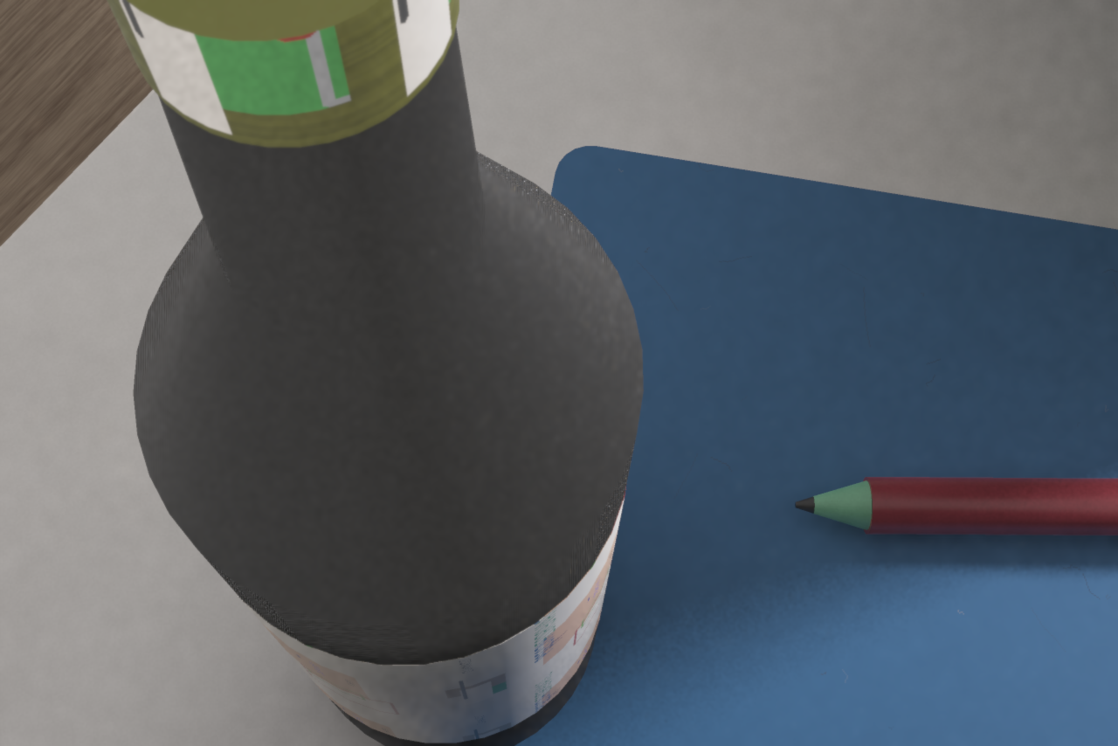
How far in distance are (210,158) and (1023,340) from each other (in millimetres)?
335

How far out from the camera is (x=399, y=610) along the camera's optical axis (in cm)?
21.6

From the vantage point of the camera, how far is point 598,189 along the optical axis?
44.8cm

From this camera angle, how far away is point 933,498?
0.403m

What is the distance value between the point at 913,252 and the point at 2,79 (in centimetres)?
93.2

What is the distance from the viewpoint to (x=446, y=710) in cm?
30.5

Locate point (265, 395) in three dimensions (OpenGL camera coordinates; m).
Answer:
(-0.036, -0.003, -0.187)

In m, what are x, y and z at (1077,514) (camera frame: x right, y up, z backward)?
(0.135, -0.037, -0.403)

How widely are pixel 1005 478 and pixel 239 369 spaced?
27.3cm

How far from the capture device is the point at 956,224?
446 millimetres

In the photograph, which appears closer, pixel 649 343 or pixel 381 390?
pixel 381 390

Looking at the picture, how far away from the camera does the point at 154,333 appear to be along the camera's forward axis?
21.8 cm

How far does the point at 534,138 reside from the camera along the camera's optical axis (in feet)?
1.491

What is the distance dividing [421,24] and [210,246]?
0.066 metres

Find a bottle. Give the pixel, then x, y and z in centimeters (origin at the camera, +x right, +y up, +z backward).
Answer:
(382, 367), at (-2.1, 0.1, -18.0)

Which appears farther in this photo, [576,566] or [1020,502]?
[1020,502]

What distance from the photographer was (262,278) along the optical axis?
164mm

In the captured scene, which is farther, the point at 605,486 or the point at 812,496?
the point at 812,496
